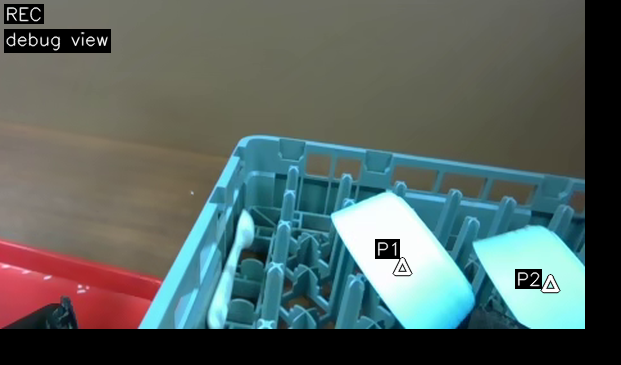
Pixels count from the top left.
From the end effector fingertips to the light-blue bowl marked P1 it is 18.5 cm.
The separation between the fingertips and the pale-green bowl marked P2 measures 23.9 cm.
